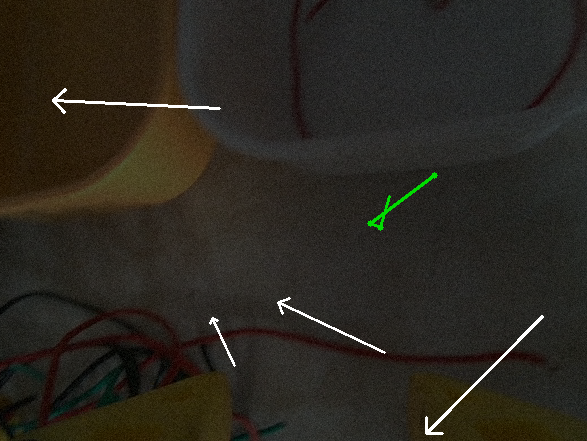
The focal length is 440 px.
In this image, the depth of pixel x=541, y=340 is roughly 168mm.
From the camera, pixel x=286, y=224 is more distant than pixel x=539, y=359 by 49mm.
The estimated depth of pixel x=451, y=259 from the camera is 186mm.
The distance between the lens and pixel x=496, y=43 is 192mm.
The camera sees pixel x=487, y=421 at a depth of 69mm.
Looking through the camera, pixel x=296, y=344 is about 202mm away.
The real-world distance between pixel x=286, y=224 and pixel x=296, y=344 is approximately 57mm.
